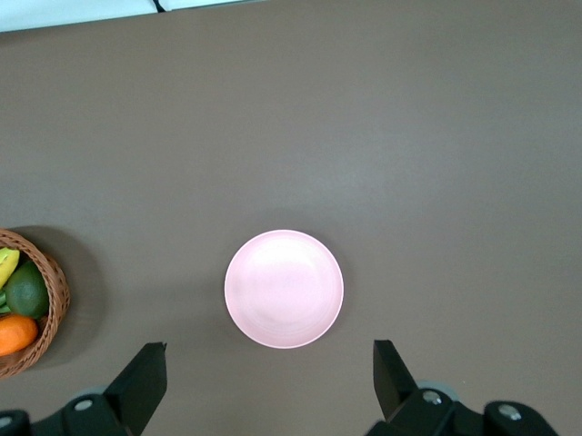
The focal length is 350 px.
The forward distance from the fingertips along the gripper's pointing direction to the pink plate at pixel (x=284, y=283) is 43 centimeters.
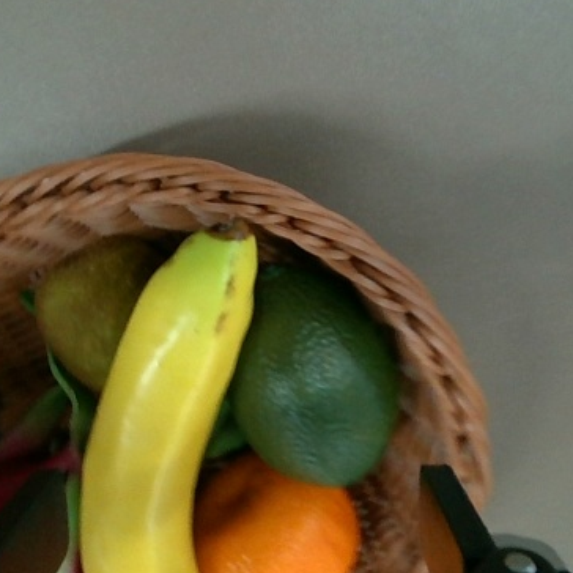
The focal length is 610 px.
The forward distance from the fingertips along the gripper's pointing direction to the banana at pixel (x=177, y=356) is 3 centimeters.
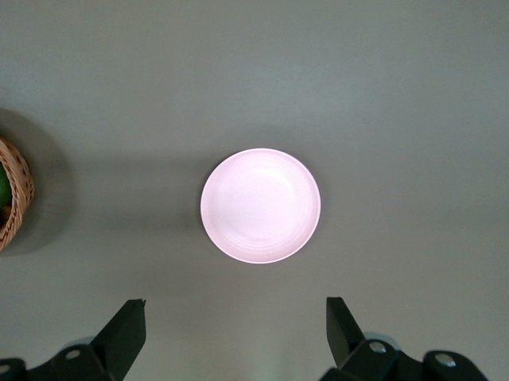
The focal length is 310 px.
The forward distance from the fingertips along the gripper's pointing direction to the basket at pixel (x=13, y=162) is 28 centimeters.
